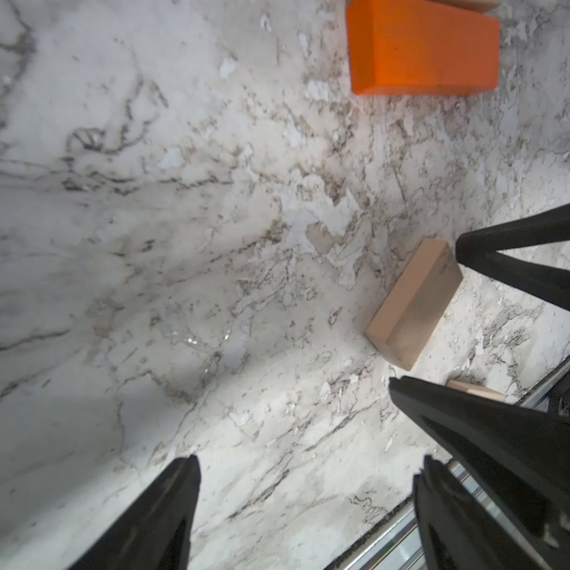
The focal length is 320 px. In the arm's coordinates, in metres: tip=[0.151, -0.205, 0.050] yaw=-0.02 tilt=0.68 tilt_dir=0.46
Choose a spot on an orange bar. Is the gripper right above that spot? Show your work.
Orange bar: pixel (424, 46)
Spot straight below the gripper: (245, 411)
Offset right in the picture ≈ 0.073 m
Offset up in the picture ≈ 0.134 m
Picture right, in the arm's axes = (cos(yaw), sin(yaw)) = (cos(-0.02), sin(-0.02)) = (1.000, -0.020)
Picture up, in the arm's axes = (-sin(yaw), cos(yaw)) = (0.020, 1.000)
Move = offset right × picture right + offset up × picture up = 0.073 × (1.000, -0.020) + 0.134 × (0.020, 1.000) = (0.076, 0.133) m
Target = tip + move = (0.151, -0.205) + (0.076, 0.133) = (0.227, -0.072) m
Length of the move = √(0.076² + 0.133²) = 0.153 m
Lined up (within 0.02 m)? 0.153 ≥ 0.02, so no
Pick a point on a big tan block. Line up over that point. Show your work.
Big tan block: pixel (414, 305)
Spot straight below the gripper: (245, 411)
Offset right in the picture ≈ 0.075 m
Offset up in the picture ≈ 0.035 m
Picture right, in the arm's axes = (cos(yaw), sin(yaw)) = (cos(-0.02), sin(-0.02)) = (1.000, -0.020)
Picture up, in the arm's axes = (-sin(yaw), cos(yaw)) = (0.020, 1.000)
Move = offset right × picture right + offset up × picture up = 0.075 × (1.000, -0.020) + 0.035 × (0.020, 1.000) = (0.076, 0.034) m
Target = tip + move = (0.151, -0.205) + (0.076, 0.034) = (0.227, -0.171) m
Length of the move = √(0.076² + 0.034²) = 0.083 m
Lined up before moving (within 0.02 m)? 0.083 ≥ 0.02, so no
